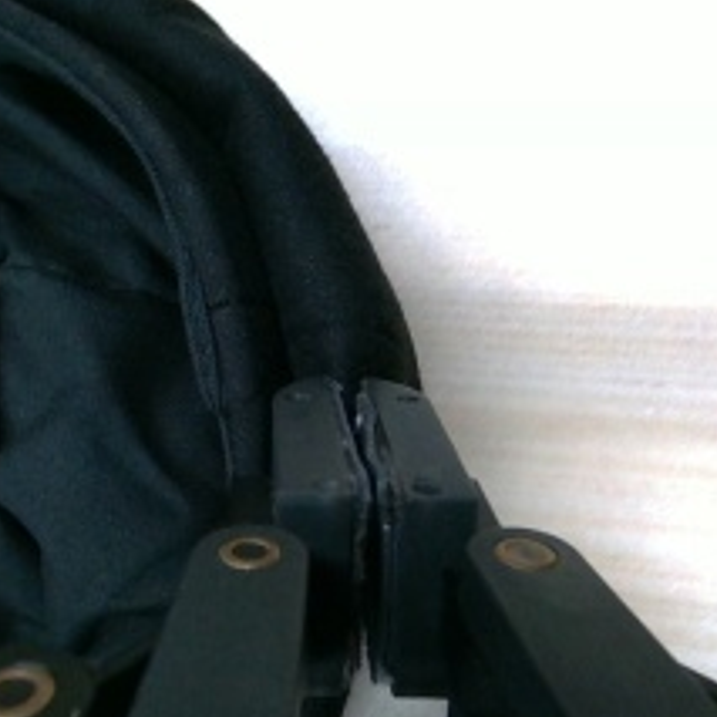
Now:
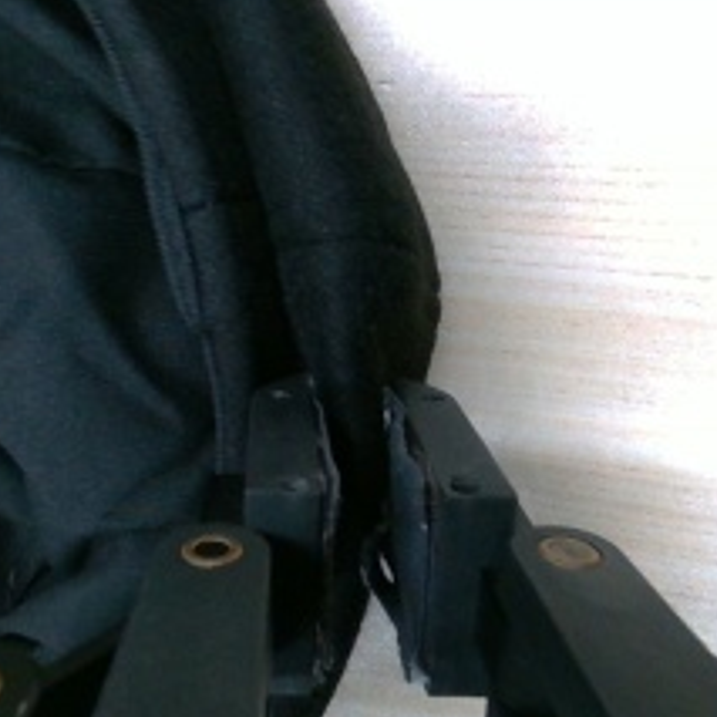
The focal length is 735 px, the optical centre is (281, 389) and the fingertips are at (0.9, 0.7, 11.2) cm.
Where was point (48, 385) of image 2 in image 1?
[73, 471]
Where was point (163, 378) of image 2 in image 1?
[175, 469]
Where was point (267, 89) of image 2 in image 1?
[285, 212]
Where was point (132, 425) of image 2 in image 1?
[145, 510]
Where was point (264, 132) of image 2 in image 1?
[281, 245]
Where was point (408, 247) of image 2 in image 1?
[395, 339]
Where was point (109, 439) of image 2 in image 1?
[123, 522]
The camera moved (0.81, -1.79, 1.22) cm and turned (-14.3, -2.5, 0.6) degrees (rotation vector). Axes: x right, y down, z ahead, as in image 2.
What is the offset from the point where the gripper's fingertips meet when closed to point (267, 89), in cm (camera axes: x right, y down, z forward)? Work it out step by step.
In image 1: (285, 212)
Lens distortion: small
Without the rotation = (285, 212) rotated by (14.3, 2.5, -0.6) degrees = (316, 0)
Shift in y = 0 − 89 = -89 px
Pixels from centre = 0 − 389 = -389 px
Depth = (focal length × move down − pixels from centre × move ahead) / shift = (735 × (-1.79) − (-389) × 1.22) / (-89) = (-1315.65 − (-474.58)) / (-89) = -841.07 / (-89) = 9.5 cm
Right of the camera = (x − centre x) × depth / focal length = (267 − 281) × 9.5 / 735 = -0.2 cm
Down from the camera = (y − centre y) × depth / focal length = (89 − 389) × 9.5 / 735 = -3.9 cm
Offset = (right, down, depth) − fingertips = (-0.2, -3.9, 9.5) − (0.9, 0.7, 11.2) = (-1.1, -4.6, -1.7) cm
If I closed now, would that point be between the fingertips? no
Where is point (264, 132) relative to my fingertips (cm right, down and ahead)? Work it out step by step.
In image 1: (281, 245)
Lens distortion: small
Without the rotation = (281, 245) rotated by (14.3, 2.5, -0.6) degrees = (312, 40)
Shift in y = 40 − 132 = -92 px
Pixels from centre = 40 − 389 = -349 px
Depth = (focal length × move down − pixels from centre × move ahead) / shift = (735 × (-1.79) − (-349) × 1.22) / (-92) = (-1315.65 − (-425.78)) / (-92) = -889.87 / (-92) = 9.7 cm
Right of the camera = (x − centre x) × depth / focal length = (264 − 281) × 9.7 / 735 = -0.2 cm
Down from the camera = (y − centre y) × depth / focal length = (132 − 389) × 9.7 / 735 = -3.4 cm
Offset = (right, down, depth) − fingertips = (-0.2, -3.4, 9.7) − (0.9, 0.7, 11.2) = (-1.1, -4.1, -1.5) cm
If I closed now, would that point be between the fingertips? no
